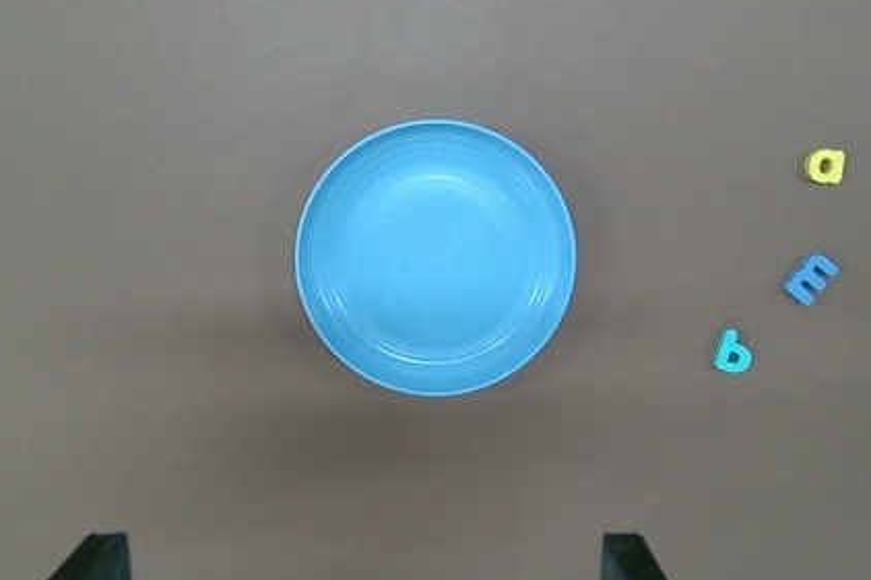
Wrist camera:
Horizontally, the blue plate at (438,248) is offset from the gripper to the right.
